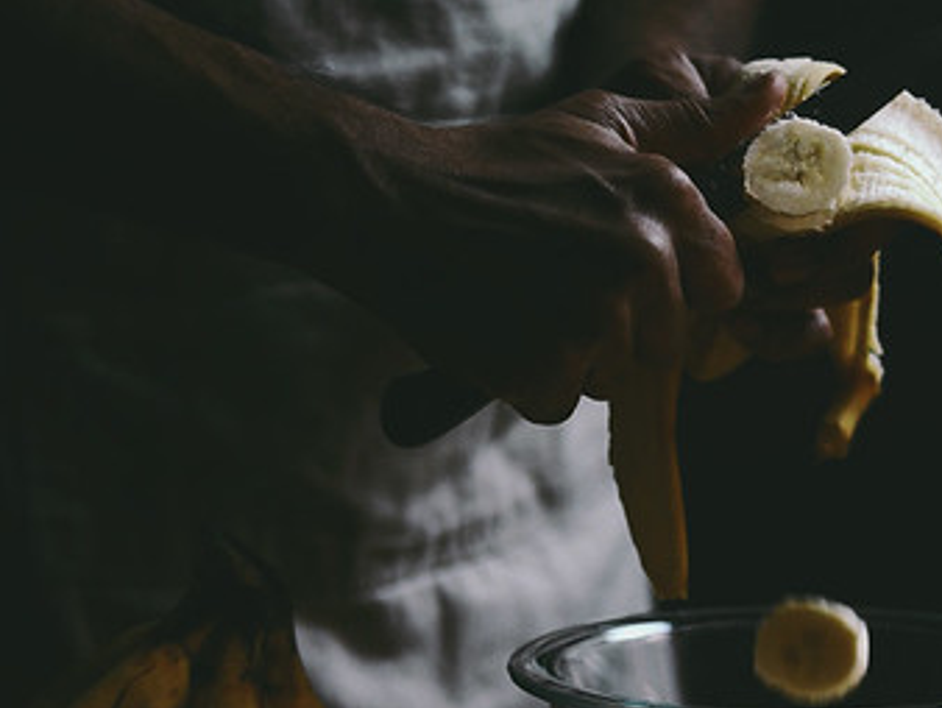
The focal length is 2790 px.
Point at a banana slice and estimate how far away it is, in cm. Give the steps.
Pixel: (812, 650)
Edges: (756, 648), (868, 650)
Apparent size = sqrt((868 - 756)^2 + (650 - 648)^2) = 112 px
Physical size ≈ 3.5 cm
Distance = focal length * physical size / apparent size = 2790 * 3.5 / 112 = 87.2 cm
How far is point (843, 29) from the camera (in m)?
1.238
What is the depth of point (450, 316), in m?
0.825
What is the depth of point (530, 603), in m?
1.043
